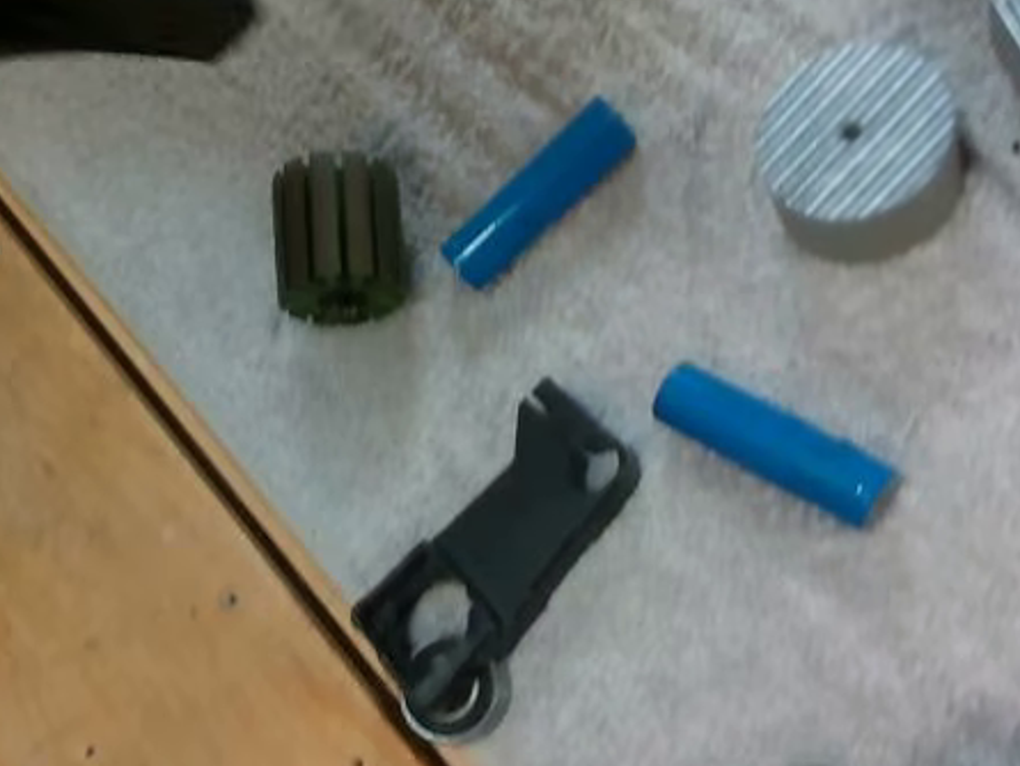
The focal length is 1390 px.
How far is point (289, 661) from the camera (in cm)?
43.2
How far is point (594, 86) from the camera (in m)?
0.43
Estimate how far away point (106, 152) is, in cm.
51.3
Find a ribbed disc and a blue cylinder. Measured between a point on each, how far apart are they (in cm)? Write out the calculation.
Ribbed disc: pixel (860, 157), depth ≈ 36.0 cm
Blue cylinder: pixel (769, 441), depth ≈ 36.7 cm
Gap across the image ≈ 7.6 cm
Depth gap = 36.7 - 36.0 = 0.7 cm
Straight-line distance = √(gap across the image² + depth gap²) = √(7.6² + 0.7²) = 7.6 cm
